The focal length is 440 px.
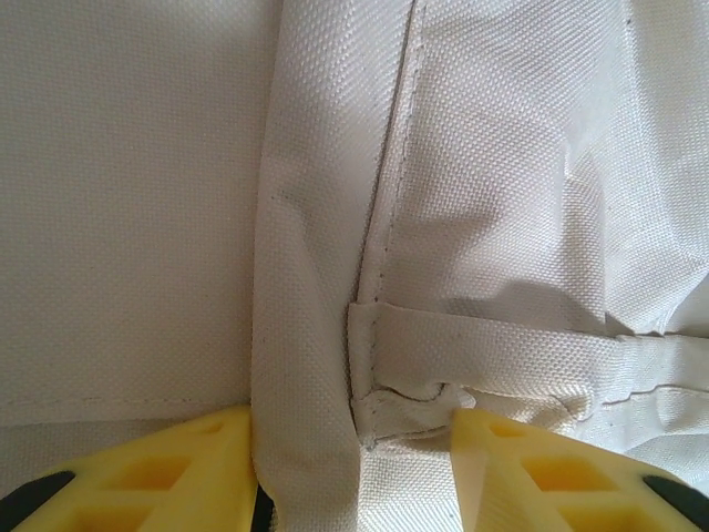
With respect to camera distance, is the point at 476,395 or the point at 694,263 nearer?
the point at 476,395

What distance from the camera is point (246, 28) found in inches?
3.26

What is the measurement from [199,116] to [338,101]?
0.097 ft

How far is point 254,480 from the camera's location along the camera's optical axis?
0.089 meters

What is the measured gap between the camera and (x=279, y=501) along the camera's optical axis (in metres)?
0.082

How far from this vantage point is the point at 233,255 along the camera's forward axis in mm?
88

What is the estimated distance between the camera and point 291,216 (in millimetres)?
78

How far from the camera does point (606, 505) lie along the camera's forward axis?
0.059 metres

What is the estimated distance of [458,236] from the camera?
8.6cm

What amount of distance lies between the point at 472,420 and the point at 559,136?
0.061 meters

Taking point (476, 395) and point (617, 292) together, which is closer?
point (476, 395)

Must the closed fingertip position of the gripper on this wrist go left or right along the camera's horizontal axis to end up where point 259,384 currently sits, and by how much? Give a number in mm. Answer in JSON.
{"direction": "left", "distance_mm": 19}

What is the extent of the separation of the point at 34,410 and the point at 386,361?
0.068 m

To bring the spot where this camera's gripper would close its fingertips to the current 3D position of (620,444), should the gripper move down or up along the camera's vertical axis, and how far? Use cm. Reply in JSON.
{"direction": "down", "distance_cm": 2.2}

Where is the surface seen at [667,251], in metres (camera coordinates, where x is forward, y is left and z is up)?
(0.127, -0.093, 0.005)

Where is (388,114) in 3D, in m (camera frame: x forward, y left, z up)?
(0.081, -0.007, 0.028)

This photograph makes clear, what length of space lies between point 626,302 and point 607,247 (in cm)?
2.1

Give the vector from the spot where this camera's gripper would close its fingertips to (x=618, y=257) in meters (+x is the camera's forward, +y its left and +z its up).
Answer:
(0.029, -0.074, 0.037)

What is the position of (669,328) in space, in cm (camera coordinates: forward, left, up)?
(14.1, -10.4, -2.0)

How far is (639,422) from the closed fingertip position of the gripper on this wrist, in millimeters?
105

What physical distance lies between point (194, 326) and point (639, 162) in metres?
0.120

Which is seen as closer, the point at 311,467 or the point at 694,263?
the point at 311,467

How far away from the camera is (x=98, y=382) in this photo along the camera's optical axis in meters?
0.085

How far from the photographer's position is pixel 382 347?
8.7 cm

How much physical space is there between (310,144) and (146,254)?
39 mm
